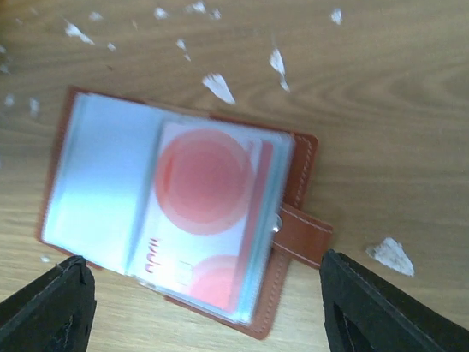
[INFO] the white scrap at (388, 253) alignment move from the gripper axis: right 83 millimetres / down 33 millimetres
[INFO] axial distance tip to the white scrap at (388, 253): 46 millimetres
